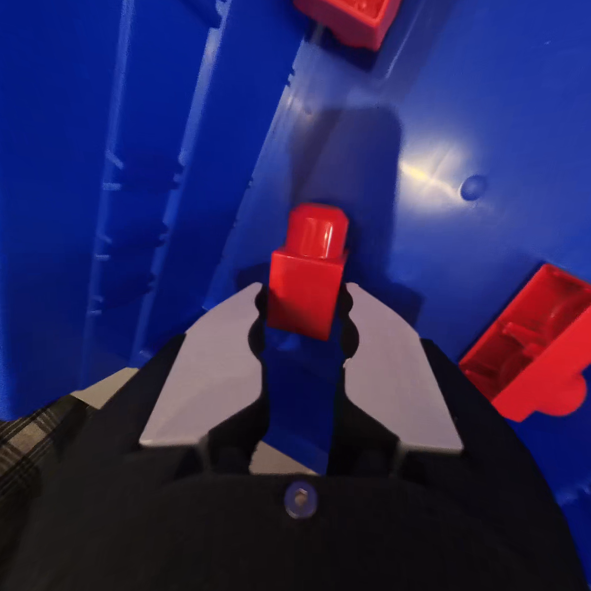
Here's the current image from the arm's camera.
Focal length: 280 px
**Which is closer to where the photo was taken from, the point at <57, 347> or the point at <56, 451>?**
the point at <57, 347>

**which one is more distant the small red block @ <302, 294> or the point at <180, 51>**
That would be the small red block @ <302, 294>.

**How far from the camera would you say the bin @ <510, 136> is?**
Somewhere near 11.0 cm.

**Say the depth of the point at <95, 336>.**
Depth: 10.9 cm.

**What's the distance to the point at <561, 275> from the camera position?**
It's roughly 11.4 cm from the lens.

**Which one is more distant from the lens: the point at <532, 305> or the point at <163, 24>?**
The point at <532, 305> is further.

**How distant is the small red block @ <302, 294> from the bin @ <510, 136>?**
Roughly 10.4 cm.

